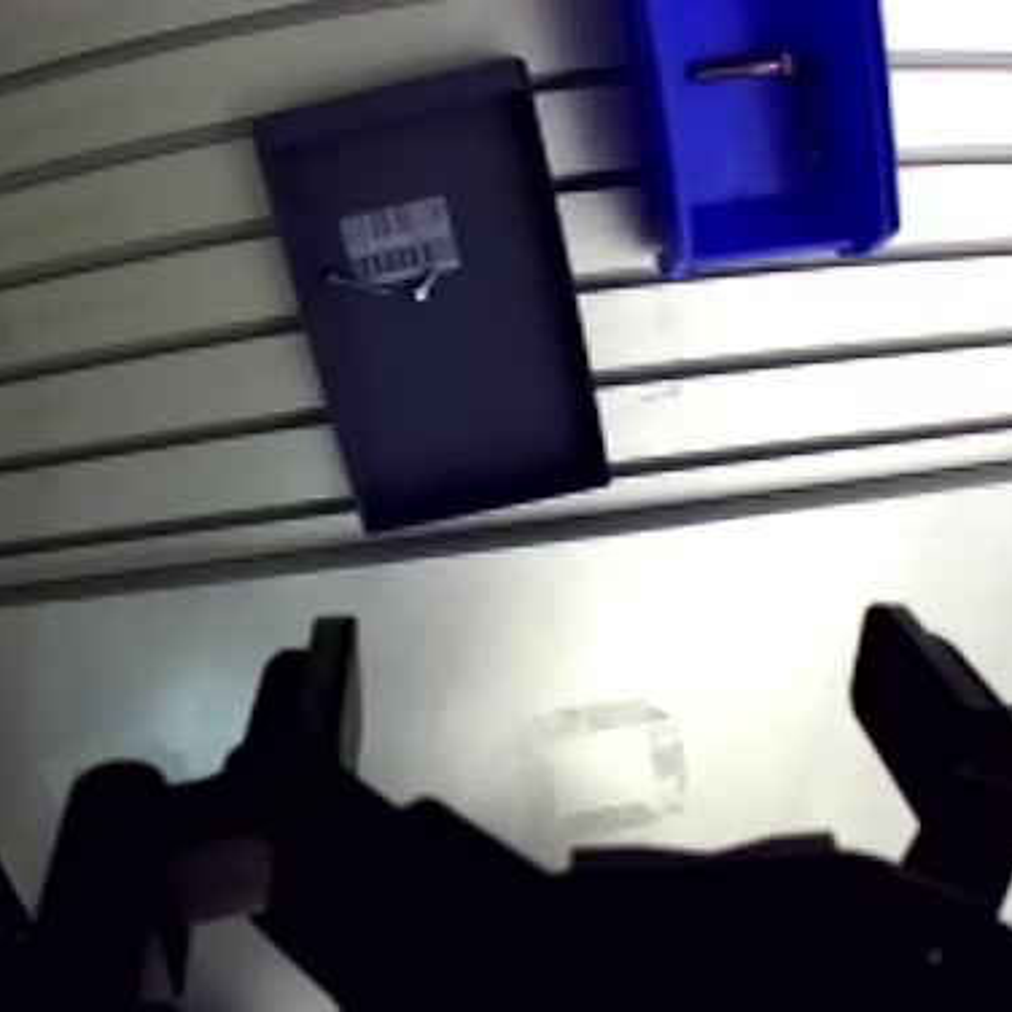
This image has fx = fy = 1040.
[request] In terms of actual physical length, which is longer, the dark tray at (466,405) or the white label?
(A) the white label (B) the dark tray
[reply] B
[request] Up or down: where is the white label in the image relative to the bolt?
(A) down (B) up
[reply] A
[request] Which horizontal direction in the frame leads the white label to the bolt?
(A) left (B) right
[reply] B
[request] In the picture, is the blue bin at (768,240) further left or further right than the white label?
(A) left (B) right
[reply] B
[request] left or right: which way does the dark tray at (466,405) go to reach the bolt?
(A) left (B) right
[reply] B
